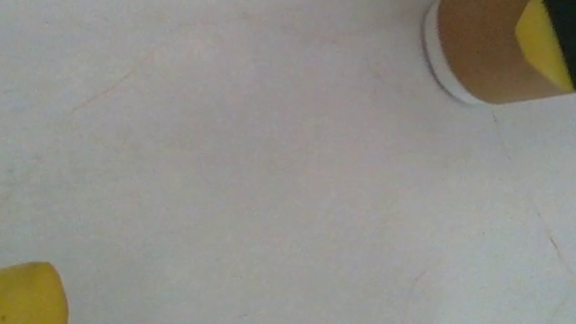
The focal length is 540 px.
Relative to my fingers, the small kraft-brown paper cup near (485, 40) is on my right.
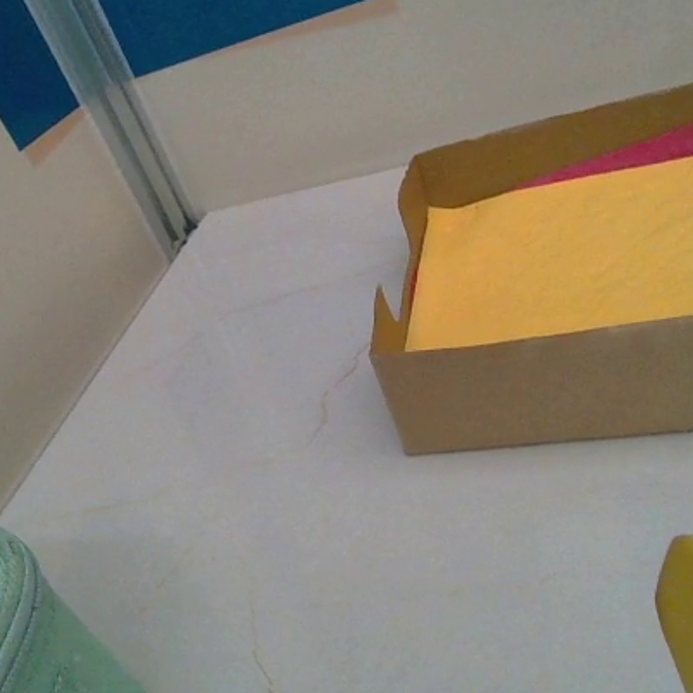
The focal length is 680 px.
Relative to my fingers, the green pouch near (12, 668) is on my left.
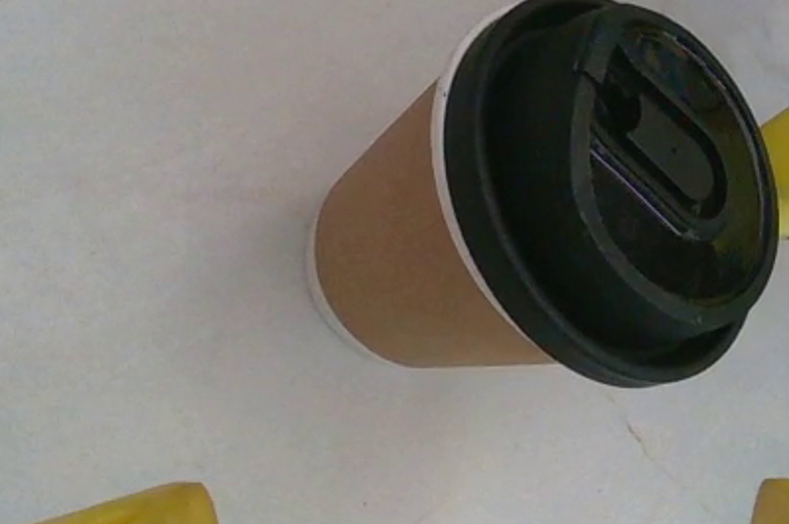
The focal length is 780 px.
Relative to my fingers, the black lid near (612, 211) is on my right.
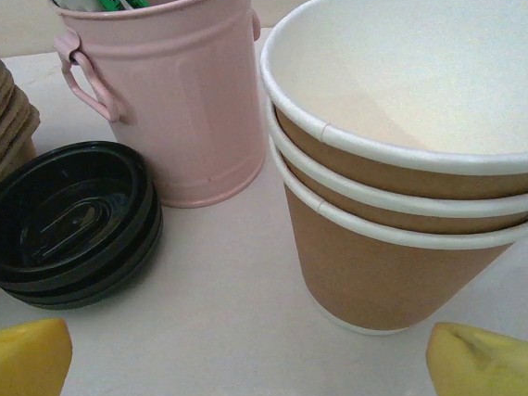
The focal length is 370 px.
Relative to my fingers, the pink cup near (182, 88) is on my left.
